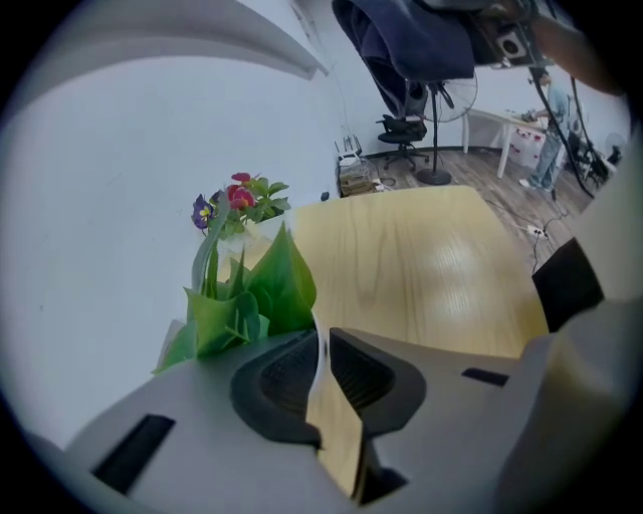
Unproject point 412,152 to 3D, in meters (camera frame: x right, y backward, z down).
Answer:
(1.305, -1.732, -1.499)

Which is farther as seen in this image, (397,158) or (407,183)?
(397,158)

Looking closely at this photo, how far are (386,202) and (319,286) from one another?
0.226m

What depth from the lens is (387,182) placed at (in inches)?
64.14

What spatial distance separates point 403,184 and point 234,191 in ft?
5.996

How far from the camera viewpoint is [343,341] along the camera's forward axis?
8.3cm

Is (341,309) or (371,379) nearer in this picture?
(371,379)

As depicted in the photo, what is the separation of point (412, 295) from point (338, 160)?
1.839 metres

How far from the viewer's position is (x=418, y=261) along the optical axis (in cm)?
20.2

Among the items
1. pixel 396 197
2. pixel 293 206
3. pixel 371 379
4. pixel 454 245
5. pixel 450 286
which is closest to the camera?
pixel 371 379

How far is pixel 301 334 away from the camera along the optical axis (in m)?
0.091

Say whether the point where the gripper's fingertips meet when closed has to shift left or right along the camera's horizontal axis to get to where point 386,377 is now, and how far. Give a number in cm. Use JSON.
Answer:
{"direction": "right", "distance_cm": 2.0}

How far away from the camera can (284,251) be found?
0.101 metres

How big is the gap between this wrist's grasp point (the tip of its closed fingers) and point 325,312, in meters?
0.095

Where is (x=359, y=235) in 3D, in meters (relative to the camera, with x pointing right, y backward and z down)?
(0.068, -0.267, -0.037)

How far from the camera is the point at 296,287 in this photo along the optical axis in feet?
0.329

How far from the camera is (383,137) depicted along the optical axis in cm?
159.5

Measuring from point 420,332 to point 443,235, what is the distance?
16.6 cm

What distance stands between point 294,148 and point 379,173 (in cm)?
148.3

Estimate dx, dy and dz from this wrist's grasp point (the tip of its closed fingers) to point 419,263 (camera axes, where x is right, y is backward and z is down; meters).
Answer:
(0.136, -0.090, -0.042)

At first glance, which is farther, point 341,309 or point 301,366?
point 341,309

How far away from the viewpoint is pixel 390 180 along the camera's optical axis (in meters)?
1.634

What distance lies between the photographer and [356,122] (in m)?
1.713

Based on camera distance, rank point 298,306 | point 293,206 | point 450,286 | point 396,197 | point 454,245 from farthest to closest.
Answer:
point 293,206
point 396,197
point 454,245
point 450,286
point 298,306

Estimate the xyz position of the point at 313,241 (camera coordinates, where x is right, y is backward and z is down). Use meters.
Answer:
(-0.015, -0.293, -0.029)

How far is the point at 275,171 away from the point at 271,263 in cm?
63.7

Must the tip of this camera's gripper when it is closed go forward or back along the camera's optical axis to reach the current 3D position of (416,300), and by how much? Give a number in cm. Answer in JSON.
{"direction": "forward", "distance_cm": 6.2}
